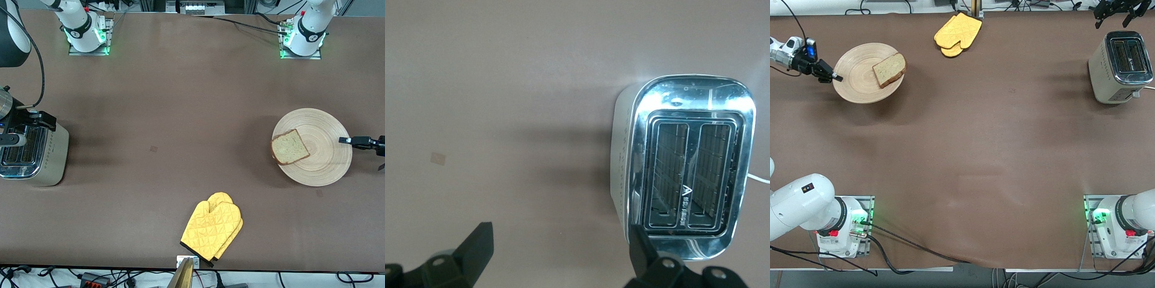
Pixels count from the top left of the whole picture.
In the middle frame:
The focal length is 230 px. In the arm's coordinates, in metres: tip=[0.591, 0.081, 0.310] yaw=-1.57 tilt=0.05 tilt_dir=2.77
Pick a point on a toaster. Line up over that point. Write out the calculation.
Toaster: pixel (692, 168)
Going straight down, the gripper lands at: (574, 149)
Error right in the image ~ 0.155 m
Error up in the image ~ 0.005 m (measured parallel to the ground, though from here the point appears below the landing spot)
Image right, in the arm's axes = (cos(yaw), sin(yaw)) = (cos(-1.57), sin(-1.57)) = (0.001, -1.000)
Image up, in the arm's axes = (-sin(yaw), cos(yaw)) = (1.000, 0.001)
Move = error right * image right + error up * image up = 0.155 * (0.001, -1.000) + 0.005 * (1.000, 0.001) = (0.005, -0.155) m
Target = tip + move = (0.591, 0.081) + (0.005, -0.155) = (0.596, -0.074) m
Length of the move = sqrt(0.005**2 + (-0.155)**2) = 0.155 m
Lined up already (within 0.02 m)? 0.155 >= 0.02, so no
